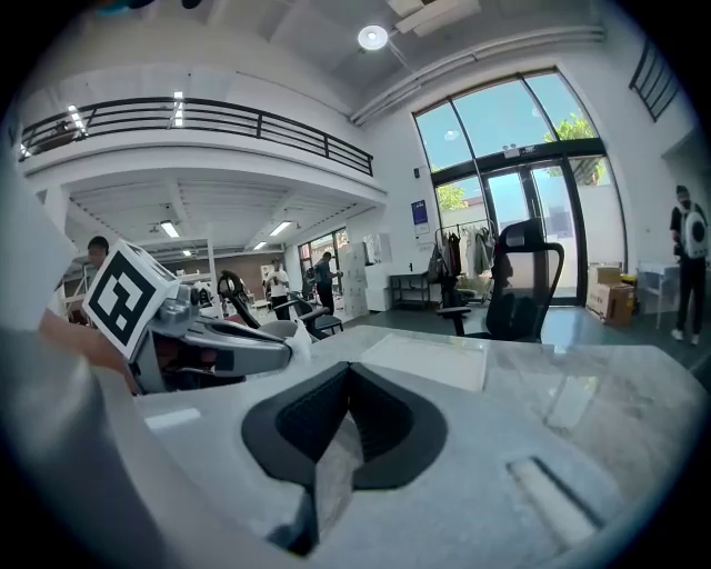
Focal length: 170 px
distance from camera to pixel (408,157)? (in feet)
10.0 ft
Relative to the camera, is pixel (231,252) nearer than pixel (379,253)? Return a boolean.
false
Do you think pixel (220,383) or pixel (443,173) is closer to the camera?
pixel (220,383)
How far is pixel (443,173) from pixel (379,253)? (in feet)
7.0 ft
